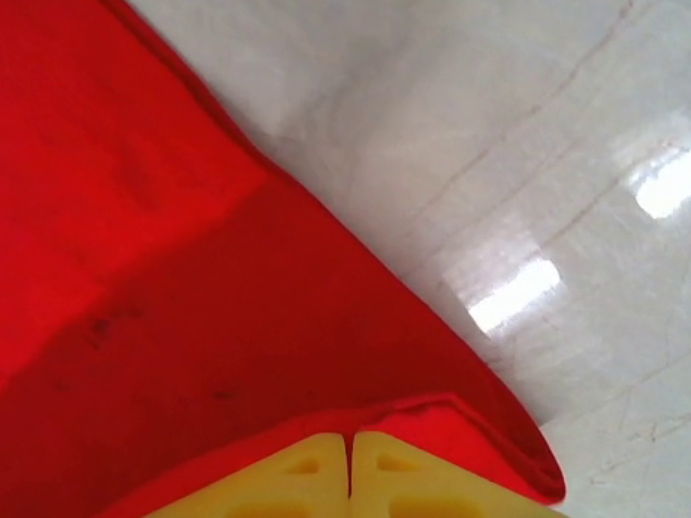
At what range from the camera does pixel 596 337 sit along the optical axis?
0.474 feet

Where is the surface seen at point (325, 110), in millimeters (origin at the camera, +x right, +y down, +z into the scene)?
(-4, -31, 122)

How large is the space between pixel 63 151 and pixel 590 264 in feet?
0.402

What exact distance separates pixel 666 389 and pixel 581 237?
2.03 inches

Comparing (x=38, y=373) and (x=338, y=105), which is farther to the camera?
(x=38, y=373)

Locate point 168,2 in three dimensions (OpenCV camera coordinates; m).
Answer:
(-0.035, -0.051, 0.114)

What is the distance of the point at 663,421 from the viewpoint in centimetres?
15.5

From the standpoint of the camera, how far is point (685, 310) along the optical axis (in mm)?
139

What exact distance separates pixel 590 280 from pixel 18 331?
14.7 cm

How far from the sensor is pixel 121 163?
131mm

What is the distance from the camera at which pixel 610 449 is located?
0.162 m

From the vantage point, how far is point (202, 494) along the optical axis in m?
0.072

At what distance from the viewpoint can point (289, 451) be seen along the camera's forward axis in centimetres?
8.3

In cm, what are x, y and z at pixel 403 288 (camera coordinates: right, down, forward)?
(1.4, 0.7, 14.1)

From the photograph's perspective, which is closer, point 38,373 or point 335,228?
point 335,228

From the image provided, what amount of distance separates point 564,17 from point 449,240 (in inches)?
2.02

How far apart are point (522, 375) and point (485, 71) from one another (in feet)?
0.255

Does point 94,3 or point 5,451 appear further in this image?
point 5,451

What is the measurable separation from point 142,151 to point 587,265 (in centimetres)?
10.4

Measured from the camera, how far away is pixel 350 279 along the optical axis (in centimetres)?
14.1

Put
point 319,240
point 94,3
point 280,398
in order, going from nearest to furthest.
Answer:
point 94,3 → point 319,240 → point 280,398

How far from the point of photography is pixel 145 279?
0.479 feet

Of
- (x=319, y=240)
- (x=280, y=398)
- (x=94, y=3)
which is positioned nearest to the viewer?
(x=94, y=3)
